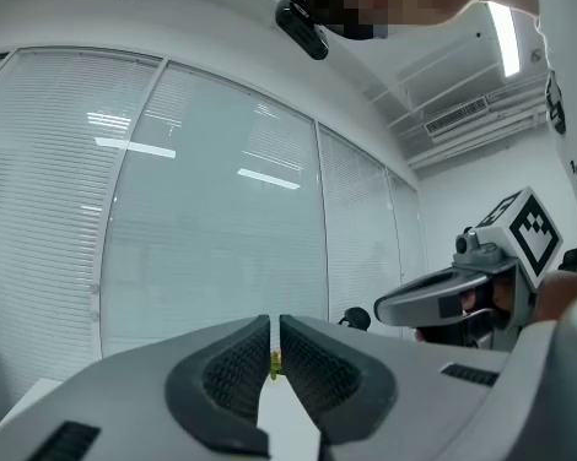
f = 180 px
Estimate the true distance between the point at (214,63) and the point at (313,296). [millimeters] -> Around 1475 mm
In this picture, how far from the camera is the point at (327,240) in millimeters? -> Around 1055 mm
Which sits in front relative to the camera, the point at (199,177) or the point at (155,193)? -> The point at (155,193)
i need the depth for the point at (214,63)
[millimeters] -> Around 816 mm
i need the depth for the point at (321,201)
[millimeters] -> Around 1104 mm
